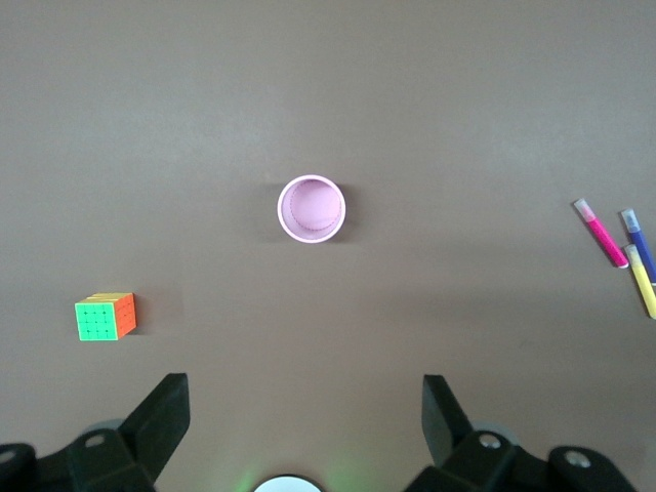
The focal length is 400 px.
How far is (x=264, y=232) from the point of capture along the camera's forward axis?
24.73 inches

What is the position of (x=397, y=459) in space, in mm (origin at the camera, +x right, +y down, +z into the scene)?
(116, 367, 691)

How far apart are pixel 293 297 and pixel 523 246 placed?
14.74 inches

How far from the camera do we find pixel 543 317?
2.114ft

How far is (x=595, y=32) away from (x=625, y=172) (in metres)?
0.211

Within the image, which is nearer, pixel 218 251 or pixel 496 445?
pixel 496 445

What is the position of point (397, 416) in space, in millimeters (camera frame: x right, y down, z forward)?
(114, 285, 677)

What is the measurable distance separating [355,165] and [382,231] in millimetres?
110

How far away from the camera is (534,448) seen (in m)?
0.683

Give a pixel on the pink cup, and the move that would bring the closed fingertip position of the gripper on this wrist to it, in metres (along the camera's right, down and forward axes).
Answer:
[313,208], offset (-0.017, -0.126, 0.447)

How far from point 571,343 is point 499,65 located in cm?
45.8

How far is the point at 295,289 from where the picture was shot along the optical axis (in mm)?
642

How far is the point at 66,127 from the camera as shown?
1.984 ft

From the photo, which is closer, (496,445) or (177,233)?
(496,445)

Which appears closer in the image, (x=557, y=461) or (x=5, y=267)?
(x=557, y=461)

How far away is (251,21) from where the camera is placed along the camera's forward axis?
0.574 m

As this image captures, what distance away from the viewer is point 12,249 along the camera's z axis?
63.8 centimetres

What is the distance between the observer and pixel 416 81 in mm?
585
